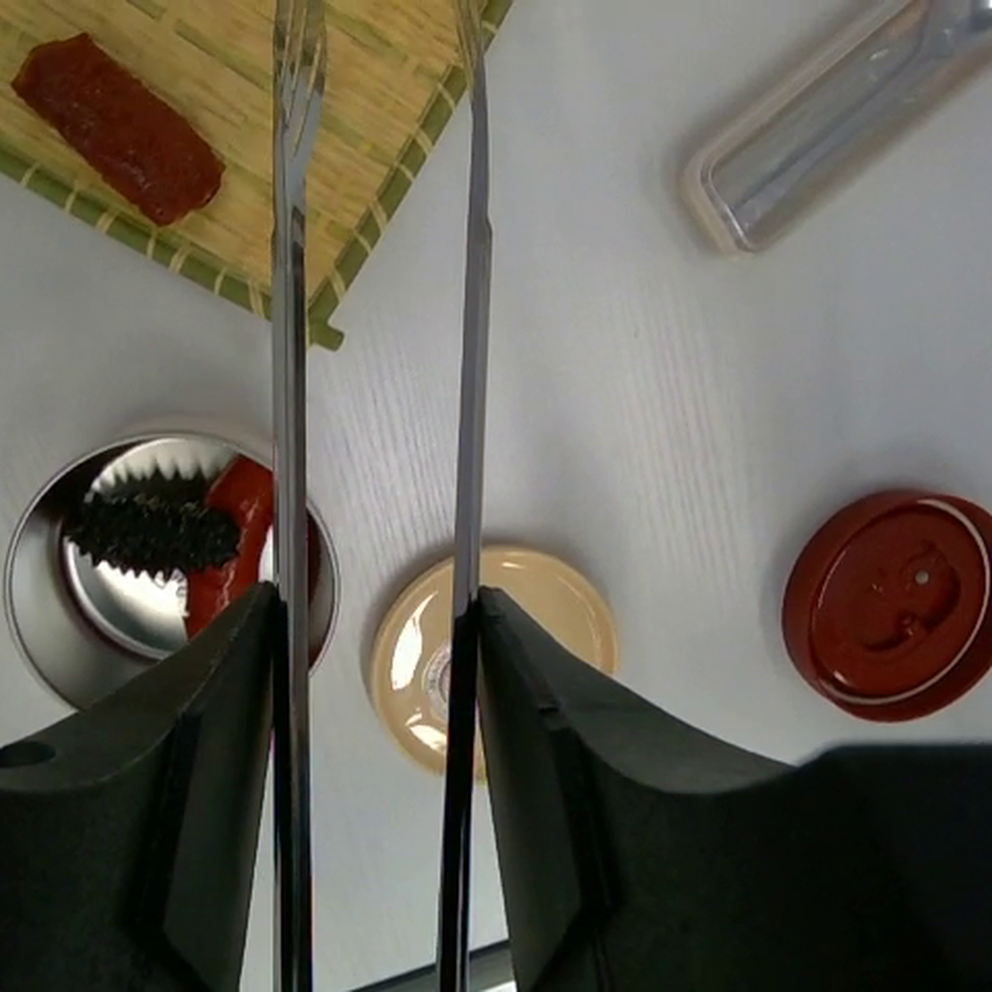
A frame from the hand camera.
Query: Along the gripper's pointing direction, how far is the fingertip plane from the red round lid at pixel (900, 600), in m?
Result: Roughly 0.14 meters ahead of the tips.
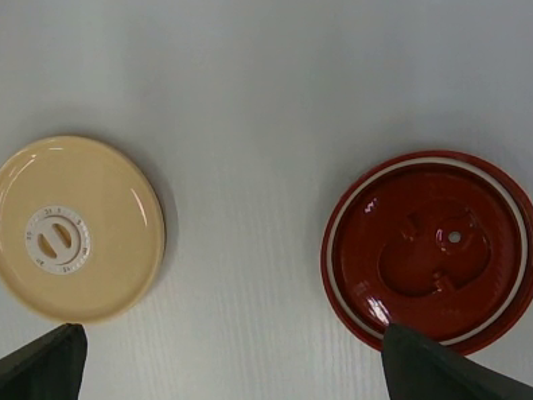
Query: Along the gripper's pointing direction, how far is the fingertip plane from the red round lid at pixel (435, 240), in m?
Result: Roughly 0.12 meters ahead of the tips.
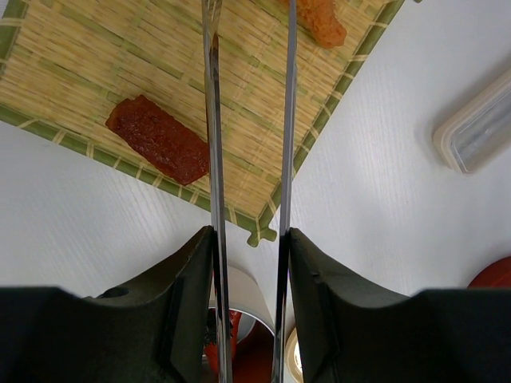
Query: Along the gripper's pointing direction, how far is the fingertip plane from the red round lid at pixel (496, 275), in m?
Result: Roughly 0.07 meters ahead of the tips.
